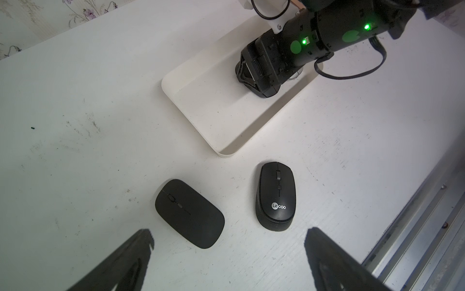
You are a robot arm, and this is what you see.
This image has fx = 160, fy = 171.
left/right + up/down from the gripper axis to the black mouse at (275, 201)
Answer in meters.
Move the gripper 0.066m to the right and 0.092m down.

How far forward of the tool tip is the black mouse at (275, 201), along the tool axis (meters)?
0.116m.

